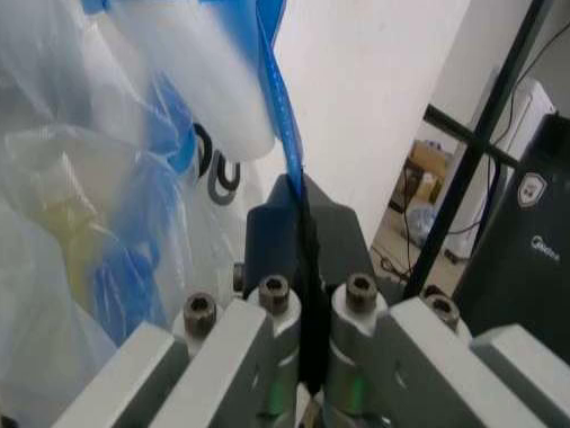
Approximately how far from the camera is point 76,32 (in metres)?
0.220

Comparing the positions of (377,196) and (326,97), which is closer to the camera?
(326,97)

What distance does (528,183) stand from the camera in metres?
0.622

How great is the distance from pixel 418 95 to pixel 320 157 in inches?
7.98

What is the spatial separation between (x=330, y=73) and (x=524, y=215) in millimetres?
414

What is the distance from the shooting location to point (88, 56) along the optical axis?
8.94 inches

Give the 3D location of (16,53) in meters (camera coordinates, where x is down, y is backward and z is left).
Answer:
(-0.071, -0.201, 0.158)

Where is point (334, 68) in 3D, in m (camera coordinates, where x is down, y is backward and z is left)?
(-0.124, -0.414, -0.055)

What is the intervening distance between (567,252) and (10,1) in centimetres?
70.5

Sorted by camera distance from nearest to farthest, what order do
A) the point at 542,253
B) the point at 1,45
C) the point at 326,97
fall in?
the point at 1,45 → the point at 326,97 → the point at 542,253

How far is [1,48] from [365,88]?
38.1cm

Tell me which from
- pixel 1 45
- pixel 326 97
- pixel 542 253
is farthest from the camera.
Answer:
pixel 542 253

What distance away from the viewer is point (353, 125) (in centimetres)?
47.8

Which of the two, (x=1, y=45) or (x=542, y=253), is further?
(x=542, y=253)

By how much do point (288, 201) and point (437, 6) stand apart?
475mm

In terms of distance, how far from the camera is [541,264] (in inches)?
23.31

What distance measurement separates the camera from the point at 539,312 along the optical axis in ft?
1.943

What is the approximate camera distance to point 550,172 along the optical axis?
1.960 feet

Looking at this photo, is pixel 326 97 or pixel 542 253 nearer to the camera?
pixel 326 97

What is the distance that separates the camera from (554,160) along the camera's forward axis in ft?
1.955

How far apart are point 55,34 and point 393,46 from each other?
389 millimetres

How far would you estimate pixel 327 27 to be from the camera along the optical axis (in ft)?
1.256

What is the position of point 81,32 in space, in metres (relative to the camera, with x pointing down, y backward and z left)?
(-0.088, -0.222, 0.131)
